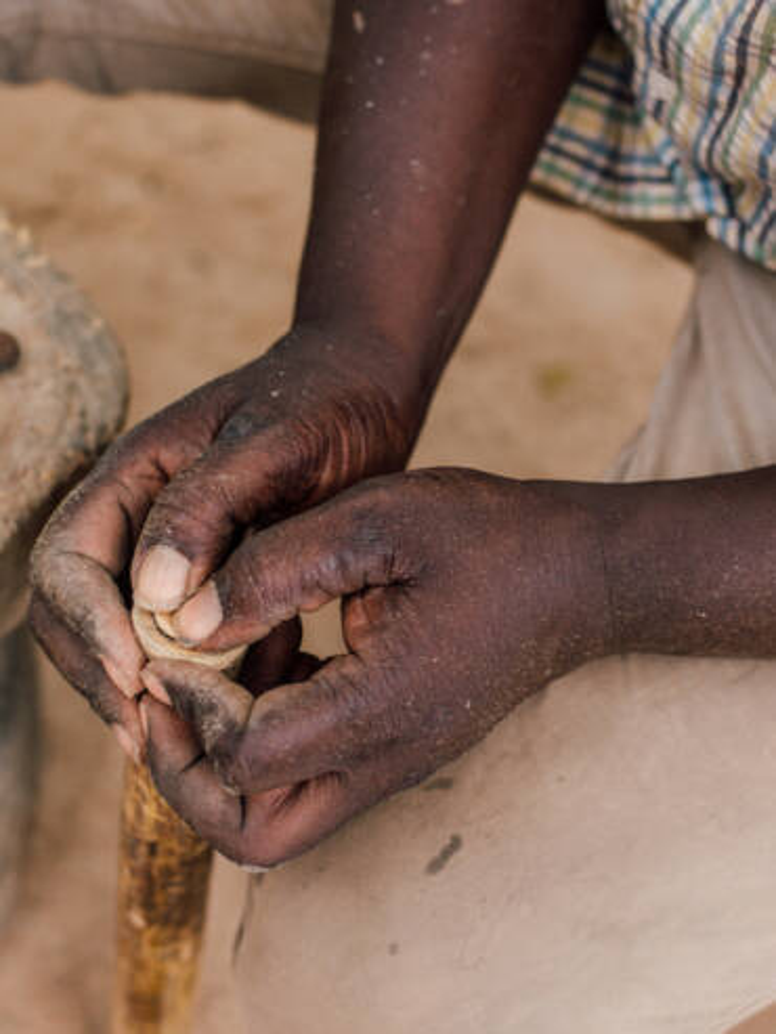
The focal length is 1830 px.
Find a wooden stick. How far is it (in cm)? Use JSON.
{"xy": [160, 886], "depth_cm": 57.0}
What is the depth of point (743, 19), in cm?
52.4
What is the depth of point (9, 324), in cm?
58.0
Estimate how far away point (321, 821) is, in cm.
48.4
